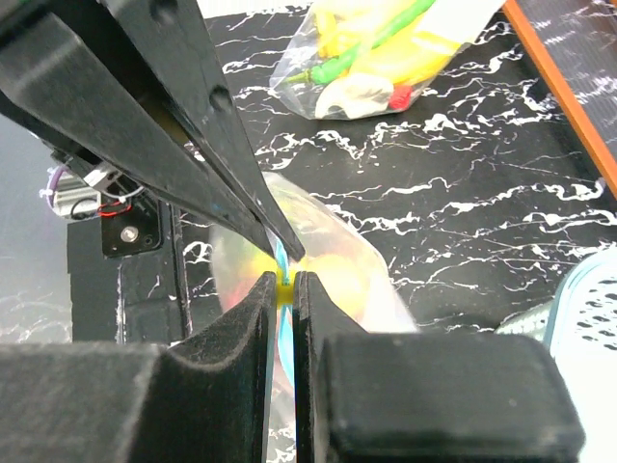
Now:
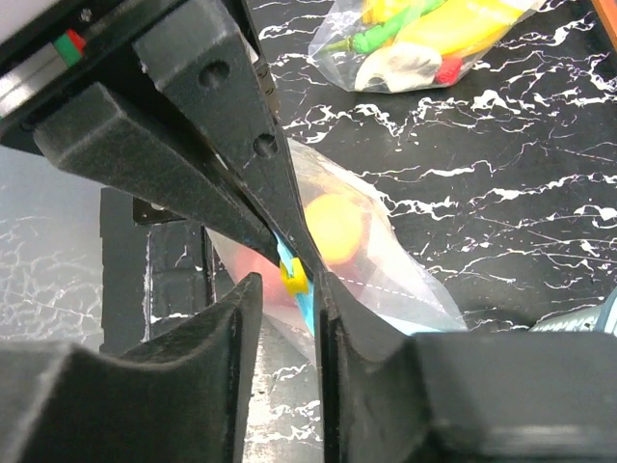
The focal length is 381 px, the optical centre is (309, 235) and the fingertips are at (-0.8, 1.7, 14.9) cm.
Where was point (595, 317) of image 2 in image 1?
[547, 314]
